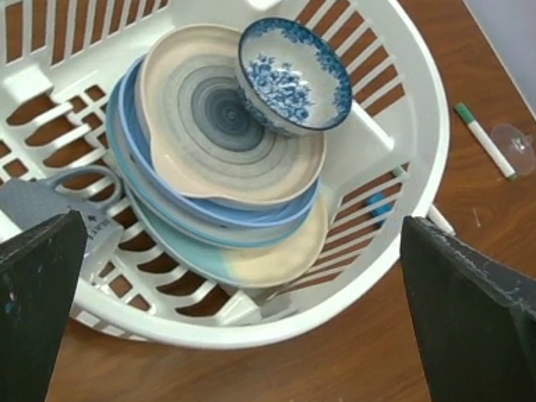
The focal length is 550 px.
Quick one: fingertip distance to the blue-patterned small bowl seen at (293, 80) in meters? 0.397 m.
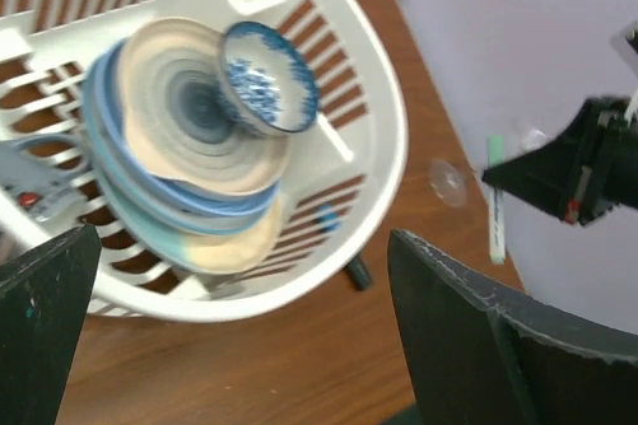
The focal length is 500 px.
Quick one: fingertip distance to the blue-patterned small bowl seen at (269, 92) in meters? 0.377 m.
